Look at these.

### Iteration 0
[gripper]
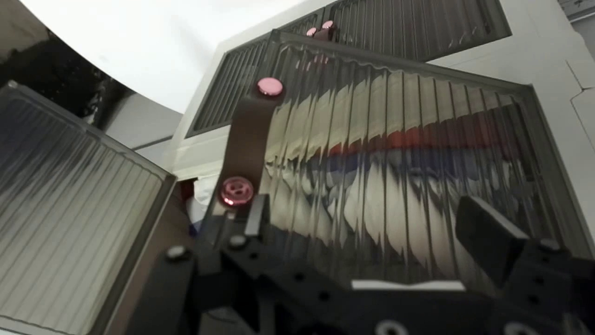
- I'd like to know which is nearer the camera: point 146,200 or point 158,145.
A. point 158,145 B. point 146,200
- B. point 146,200

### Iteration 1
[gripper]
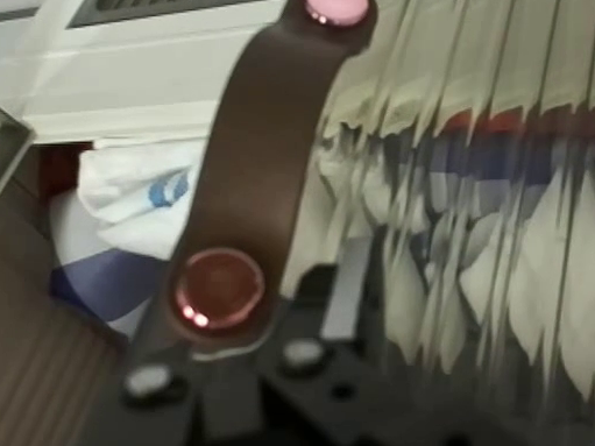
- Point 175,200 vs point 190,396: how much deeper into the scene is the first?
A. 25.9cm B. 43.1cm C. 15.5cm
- A. 25.9cm
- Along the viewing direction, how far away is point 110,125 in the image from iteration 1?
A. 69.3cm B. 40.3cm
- B. 40.3cm
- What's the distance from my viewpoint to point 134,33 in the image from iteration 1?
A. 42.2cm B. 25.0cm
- A. 42.2cm
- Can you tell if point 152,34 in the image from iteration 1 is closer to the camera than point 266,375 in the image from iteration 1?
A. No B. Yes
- A. No
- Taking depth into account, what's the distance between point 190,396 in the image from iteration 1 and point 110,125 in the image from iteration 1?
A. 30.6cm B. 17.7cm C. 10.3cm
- A. 30.6cm
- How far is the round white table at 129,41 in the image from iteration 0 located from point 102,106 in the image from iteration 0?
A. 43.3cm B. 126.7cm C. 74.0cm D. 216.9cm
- B. 126.7cm
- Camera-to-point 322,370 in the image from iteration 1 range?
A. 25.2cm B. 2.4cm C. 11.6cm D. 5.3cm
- C. 11.6cm
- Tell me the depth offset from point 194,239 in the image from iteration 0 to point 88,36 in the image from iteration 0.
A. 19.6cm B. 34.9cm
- A. 19.6cm
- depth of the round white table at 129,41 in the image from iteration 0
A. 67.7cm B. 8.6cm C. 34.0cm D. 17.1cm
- A. 67.7cm
